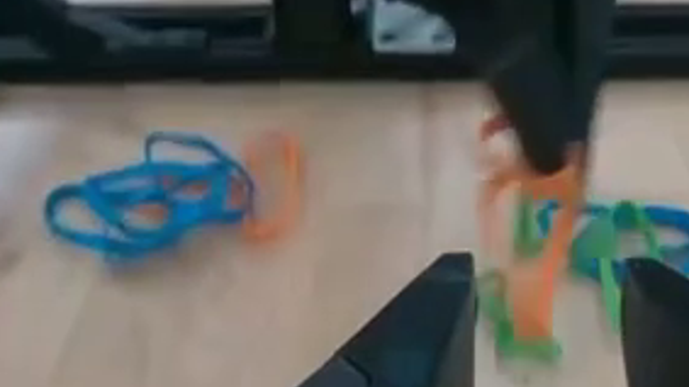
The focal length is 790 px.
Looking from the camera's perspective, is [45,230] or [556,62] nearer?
[556,62]

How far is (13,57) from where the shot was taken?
493 millimetres

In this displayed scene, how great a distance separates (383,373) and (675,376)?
3.4 cm

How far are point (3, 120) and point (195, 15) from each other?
127 millimetres

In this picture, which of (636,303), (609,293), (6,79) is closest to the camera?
(636,303)

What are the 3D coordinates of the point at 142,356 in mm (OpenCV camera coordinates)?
(-75, 62, 323)

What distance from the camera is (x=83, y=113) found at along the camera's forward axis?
1.553 feet

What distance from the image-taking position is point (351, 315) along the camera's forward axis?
0.331 m

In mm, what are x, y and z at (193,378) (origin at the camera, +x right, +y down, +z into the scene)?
(-55, 69, 313)

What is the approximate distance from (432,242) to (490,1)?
17.2 centimetres

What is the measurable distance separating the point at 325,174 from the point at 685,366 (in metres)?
0.336

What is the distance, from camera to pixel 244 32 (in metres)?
0.514

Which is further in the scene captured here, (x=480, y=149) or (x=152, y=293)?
(x=480, y=149)

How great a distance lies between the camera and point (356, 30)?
0.483 m

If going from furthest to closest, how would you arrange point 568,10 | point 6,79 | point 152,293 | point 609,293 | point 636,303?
point 6,79, point 152,293, point 609,293, point 568,10, point 636,303

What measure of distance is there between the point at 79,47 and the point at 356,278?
9.59 inches

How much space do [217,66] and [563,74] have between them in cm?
31.0

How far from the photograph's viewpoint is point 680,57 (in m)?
0.462

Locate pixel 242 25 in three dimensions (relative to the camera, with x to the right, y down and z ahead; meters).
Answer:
(-0.063, -0.107, 0.515)

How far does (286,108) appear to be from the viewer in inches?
18.36

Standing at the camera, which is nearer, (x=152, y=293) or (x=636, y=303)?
(x=636, y=303)

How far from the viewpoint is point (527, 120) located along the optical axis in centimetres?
21.1

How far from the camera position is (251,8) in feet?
1.717
